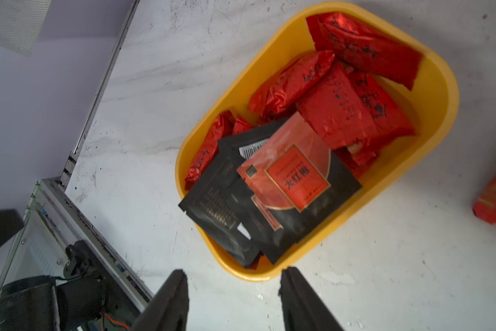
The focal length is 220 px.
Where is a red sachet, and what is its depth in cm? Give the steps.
Position in the image: (362, 46)
Edge pixels: (306, 19), (417, 72)
Apparent size = sqrt((417 - 306)**2 + (72 - 19)**2) = 123 px
True size ~ 10.6 cm
Distance from the camera = focal length * true size / apparent size = 220 * 10.6 / 123 = 19.0 cm
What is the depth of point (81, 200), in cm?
43.1
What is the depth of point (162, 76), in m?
0.378
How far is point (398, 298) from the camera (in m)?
0.199
